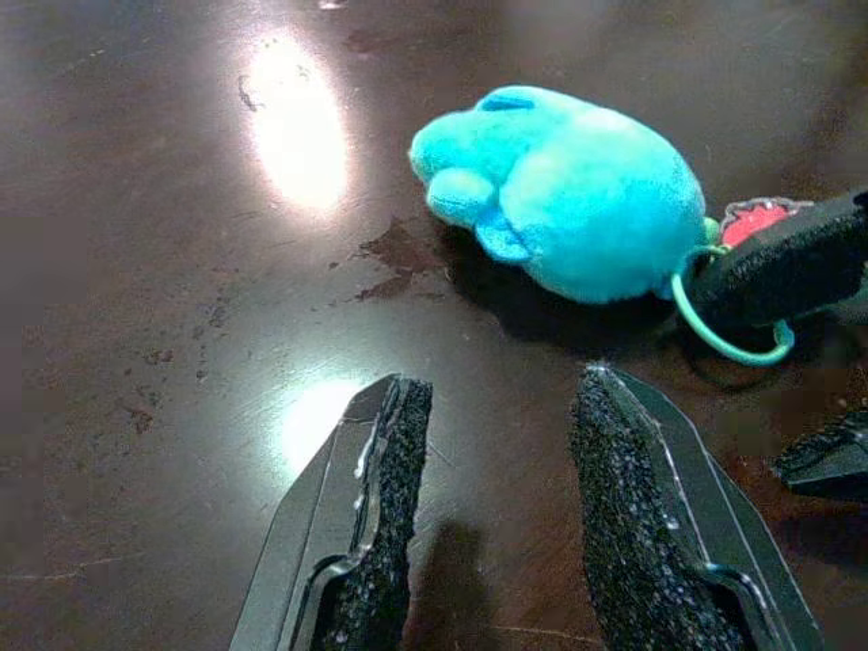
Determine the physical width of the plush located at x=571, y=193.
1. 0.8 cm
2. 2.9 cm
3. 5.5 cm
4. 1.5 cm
3
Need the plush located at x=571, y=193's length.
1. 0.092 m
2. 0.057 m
1
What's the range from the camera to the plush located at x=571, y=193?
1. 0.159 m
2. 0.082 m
1
